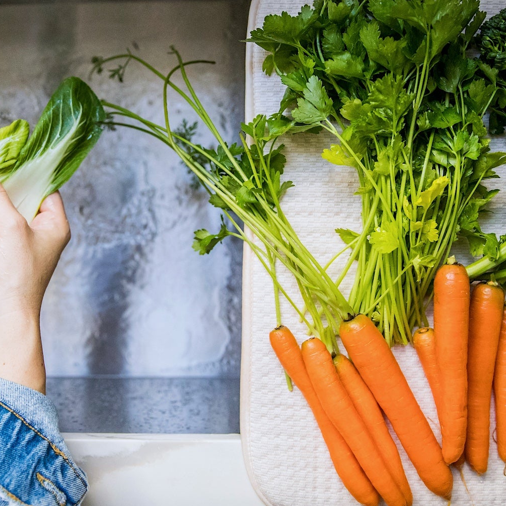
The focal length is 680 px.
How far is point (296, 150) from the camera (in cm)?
53.7
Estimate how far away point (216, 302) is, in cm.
73.7
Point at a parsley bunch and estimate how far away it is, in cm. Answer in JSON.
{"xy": [395, 111], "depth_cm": 46.2}
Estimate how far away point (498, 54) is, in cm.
48.5
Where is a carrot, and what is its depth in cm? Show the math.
Position in the image: (452, 355)
Edges: (452, 264), (452, 461)
Apparent size = 461 − 264 = 197 px
Physical size ≈ 14.3 cm
Depth = focal length × physical size / apparent size = 680 × 14.3 / 197 = 49.4 cm
